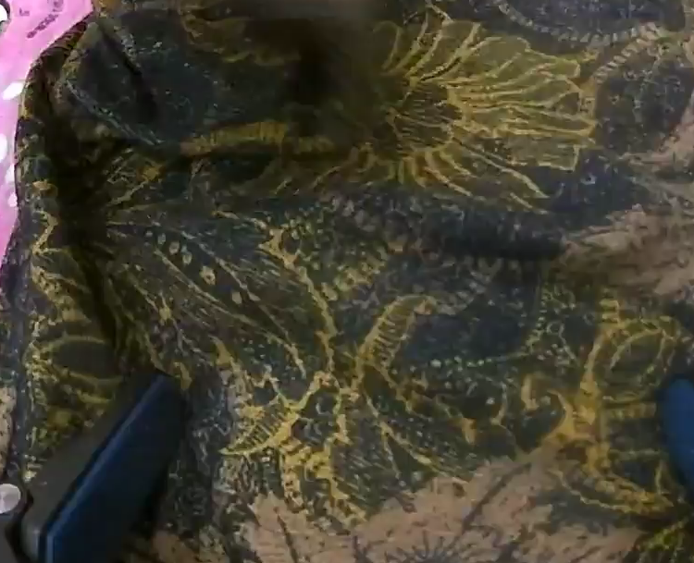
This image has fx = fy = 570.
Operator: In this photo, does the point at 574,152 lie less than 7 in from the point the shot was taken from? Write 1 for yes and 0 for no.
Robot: 1
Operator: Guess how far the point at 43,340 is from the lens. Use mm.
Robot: 105 mm.
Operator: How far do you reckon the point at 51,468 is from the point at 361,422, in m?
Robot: 0.056 m.
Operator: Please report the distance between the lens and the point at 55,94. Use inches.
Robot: 4.7 in.
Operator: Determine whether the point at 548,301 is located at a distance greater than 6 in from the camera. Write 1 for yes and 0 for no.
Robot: 0
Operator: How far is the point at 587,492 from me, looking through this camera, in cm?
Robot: 9.1 cm.
